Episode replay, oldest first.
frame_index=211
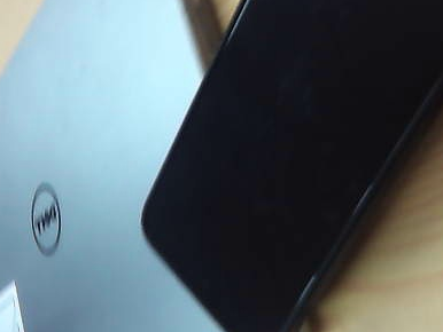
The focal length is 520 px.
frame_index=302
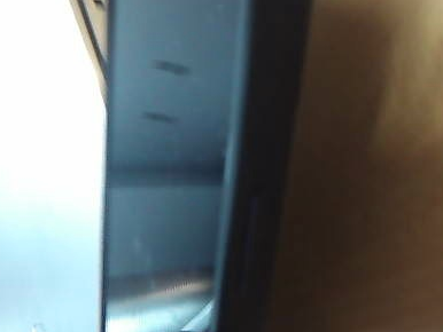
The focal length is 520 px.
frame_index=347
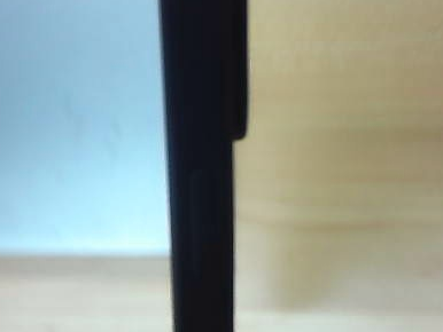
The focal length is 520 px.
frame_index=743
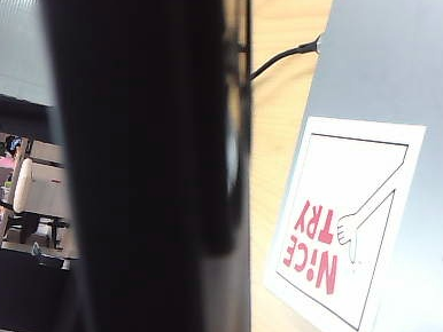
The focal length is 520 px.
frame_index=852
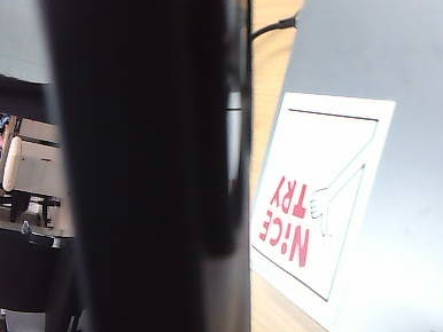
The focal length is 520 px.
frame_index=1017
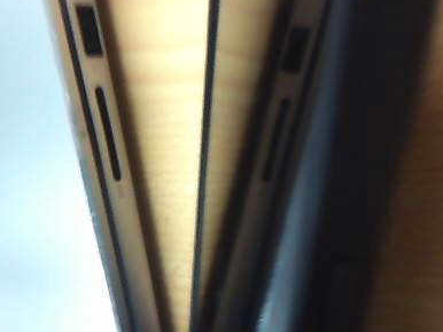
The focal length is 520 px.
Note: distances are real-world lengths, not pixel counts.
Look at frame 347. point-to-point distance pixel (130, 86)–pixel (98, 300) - 107 mm
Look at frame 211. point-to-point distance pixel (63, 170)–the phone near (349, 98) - 193 mm
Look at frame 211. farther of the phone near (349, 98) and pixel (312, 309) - pixel (312, 309)
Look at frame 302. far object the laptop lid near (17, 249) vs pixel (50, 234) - the laptop lid near (17, 249)
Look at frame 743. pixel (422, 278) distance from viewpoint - 179 mm
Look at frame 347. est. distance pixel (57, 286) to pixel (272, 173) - 124 mm
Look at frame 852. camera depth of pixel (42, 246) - 2628 mm
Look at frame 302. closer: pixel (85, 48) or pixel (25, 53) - pixel (85, 48)
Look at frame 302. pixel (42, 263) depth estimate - 258 mm
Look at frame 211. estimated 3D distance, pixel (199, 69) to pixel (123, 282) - 111 mm
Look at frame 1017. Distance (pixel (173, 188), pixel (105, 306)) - 40 mm
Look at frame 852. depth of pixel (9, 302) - 2556 mm
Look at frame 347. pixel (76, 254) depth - 264 mm
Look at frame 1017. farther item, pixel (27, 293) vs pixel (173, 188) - pixel (27, 293)
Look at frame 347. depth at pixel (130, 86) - 232 mm
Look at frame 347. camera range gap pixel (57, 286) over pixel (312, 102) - 39 mm
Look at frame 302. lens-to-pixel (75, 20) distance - 185 mm
